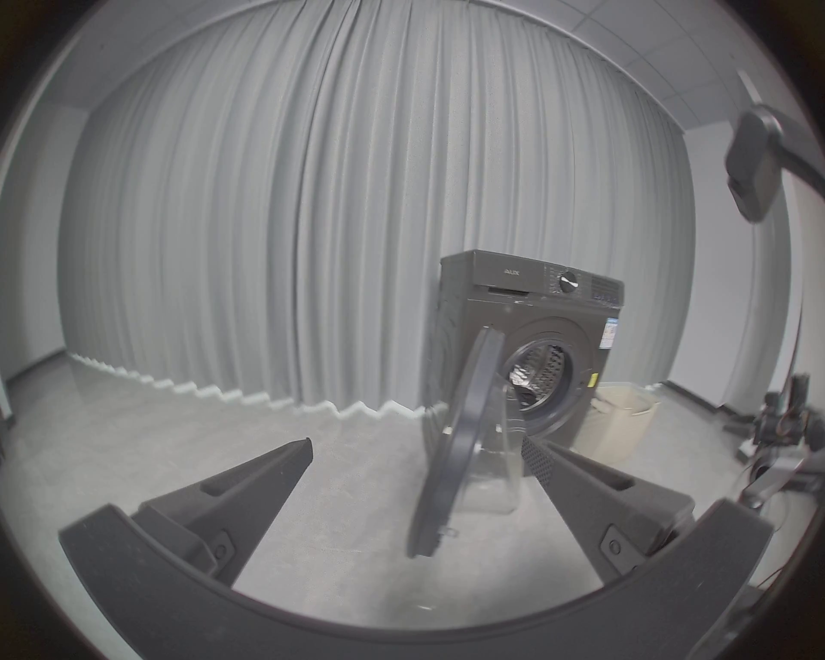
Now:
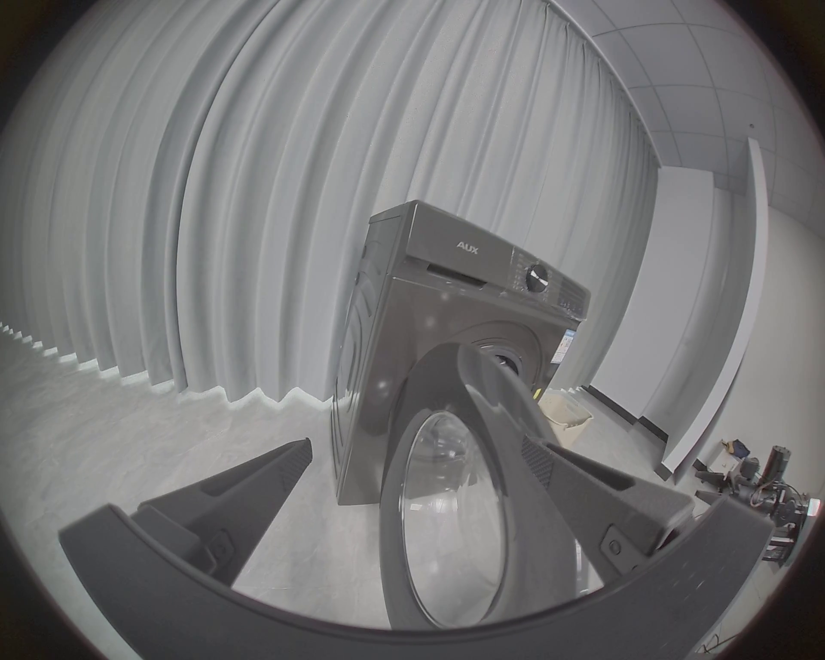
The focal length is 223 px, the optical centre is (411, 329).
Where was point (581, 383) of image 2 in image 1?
[659, 378]
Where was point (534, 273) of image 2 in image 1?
[565, 279]
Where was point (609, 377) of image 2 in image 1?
[687, 367]
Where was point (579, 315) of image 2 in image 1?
[615, 304]
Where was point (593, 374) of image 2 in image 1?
[670, 365]
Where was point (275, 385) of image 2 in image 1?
[375, 396]
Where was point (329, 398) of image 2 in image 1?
[419, 408]
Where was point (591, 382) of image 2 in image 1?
[669, 375]
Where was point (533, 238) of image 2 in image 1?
[577, 243]
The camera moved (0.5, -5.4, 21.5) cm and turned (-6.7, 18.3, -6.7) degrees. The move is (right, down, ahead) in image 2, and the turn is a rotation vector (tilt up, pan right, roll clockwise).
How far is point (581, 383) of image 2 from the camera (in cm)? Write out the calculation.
In image 1: (659, 378)
Lens distortion: too large to triangulate
Estimated depth ≈ 204.5 cm
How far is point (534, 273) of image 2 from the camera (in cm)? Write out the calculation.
In image 1: (565, 279)
Lens distortion: too large to triangulate
Estimated depth ≈ 41.9 cm
